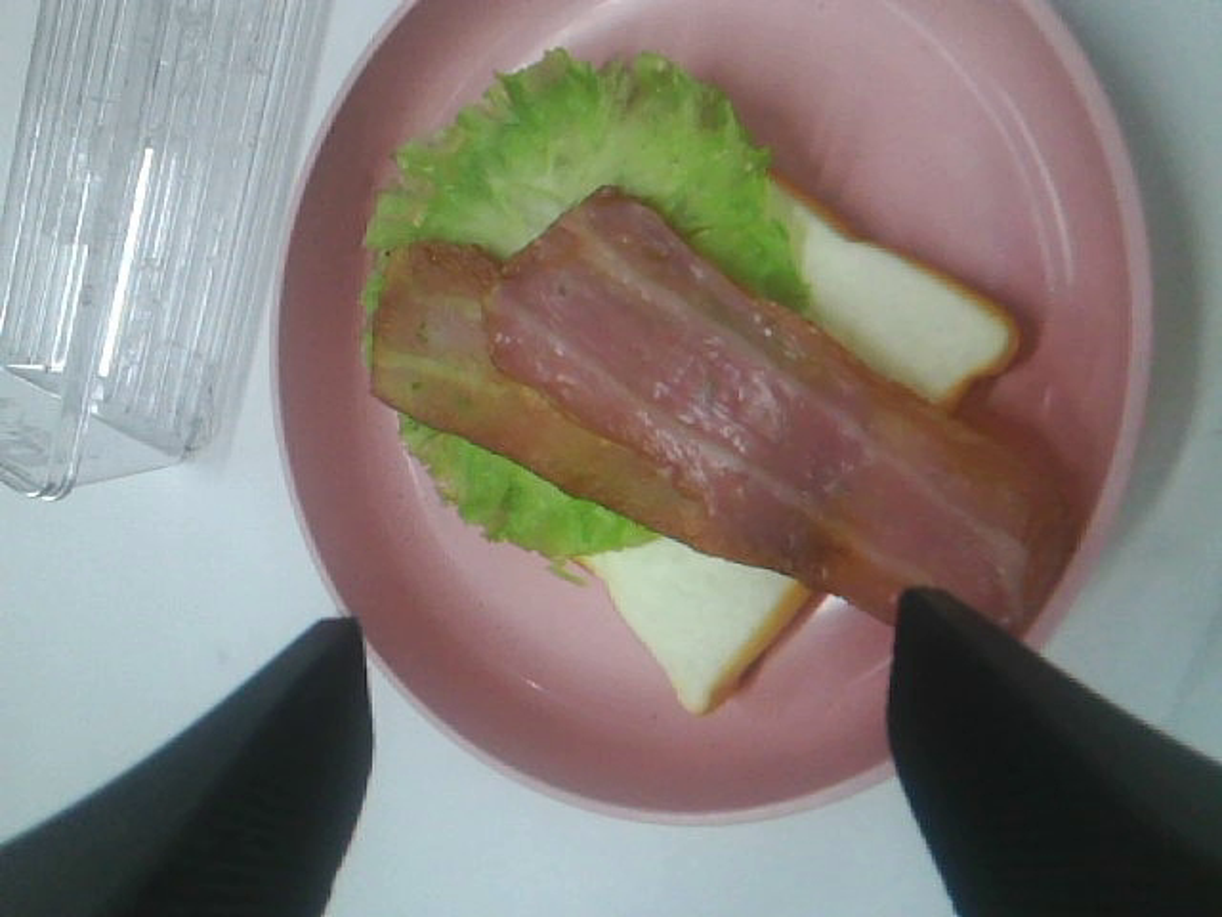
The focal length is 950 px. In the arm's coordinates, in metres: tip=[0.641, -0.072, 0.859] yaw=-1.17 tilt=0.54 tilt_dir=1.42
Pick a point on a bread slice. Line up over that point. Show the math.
Bread slice: pixel (707, 612)
Spot straight below the gripper: (786, 545)
Offset right in the image ≈ -0.020 m
Offset up in the image ≈ -0.019 m
Image right, in the arm's axes = (cos(yaw), sin(yaw)) = (cos(-1.17), sin(-1.17)) = (0.390, -0.921)
Image up, in the arm's axes = (-sin(yaw), cos(yaw)) = (0.921, 0.390)
Move = offset right × image right + offset up × image up = -0.020 × (0.390, -0.921) + (-0.019) × (0.921, 0.390) = (-0.025, 0.011) m
Target = tip + move = (0.641, -0.072) + (-0.025, 0.011) = (0.616, -0.061) m
Length of the move = √((-0.025)² + 0.011²) = 0.027 m
Lined up before moving (within 0.02 m)? 0.027 ≥ 0.02, so no
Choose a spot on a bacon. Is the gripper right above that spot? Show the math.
Bacon: pixel (829, 478)
Spot straight below the gripper: (786, 545)
Offset right in the image ≈ 0.008 m
Offset up in the image ≈ 0.014 m
Image right, in the arm's axes = (cos(yaw), sin(yaw)) = (cos(-1.17), sin(-1.17)) = (0.390, -0.921)
Image up, in the arm's axes = (-sin(yaw), cos(yaw)) = (0.921, 0.390)
Move = offset right × image right + offset up × image up = 0.008 × (0.390, -0.921) + 0.014 × (0.921, 0.390) = (0.016, -0.002) m
Target = tip + move = (0.641, -0.072) + (0.016, -0.002) = (0.657, -0.074) m
Length of the move = √(0.016² + (-0.002)²) = 0.016 m
Lined up (within 0.02 m)? 0.016 < 0.02, so yes
